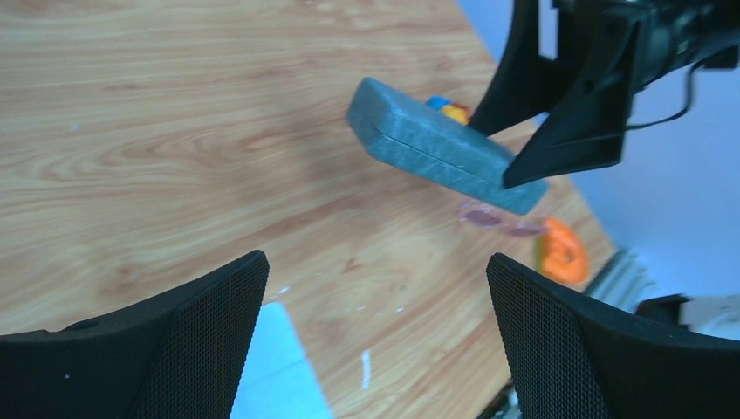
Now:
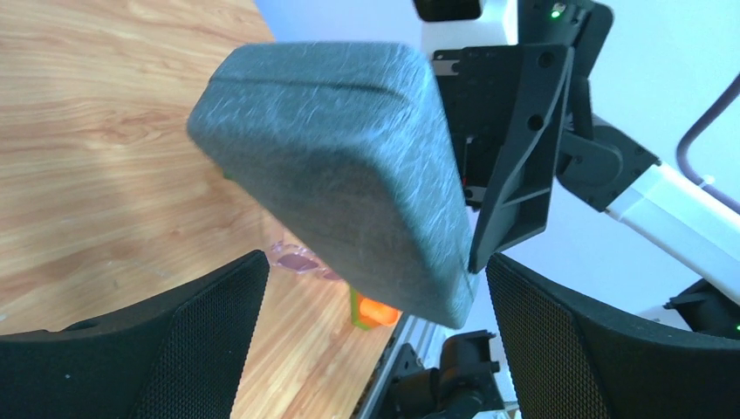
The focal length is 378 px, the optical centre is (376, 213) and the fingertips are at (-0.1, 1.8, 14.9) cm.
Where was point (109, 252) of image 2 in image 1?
[348, 203]
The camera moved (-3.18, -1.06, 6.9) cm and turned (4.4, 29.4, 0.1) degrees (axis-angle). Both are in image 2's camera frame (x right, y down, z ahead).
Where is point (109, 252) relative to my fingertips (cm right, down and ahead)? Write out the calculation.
Match in image 1: (348, 203)
Lens distortion: small, but the point shifts too little to triangulate reliably
Estimated depth ~ 28.0 cm
Right of the camera ~ -20.1 cm
Down from the camera ~ 3.0 cm
From the fingertips = (right, down, depth) - fingertips = (-20.1, 3.0, 28.0) - (-0.1, 1.8, 14.9) = (-20.0, 1.2, 13.1) cm
Between the fingers? no
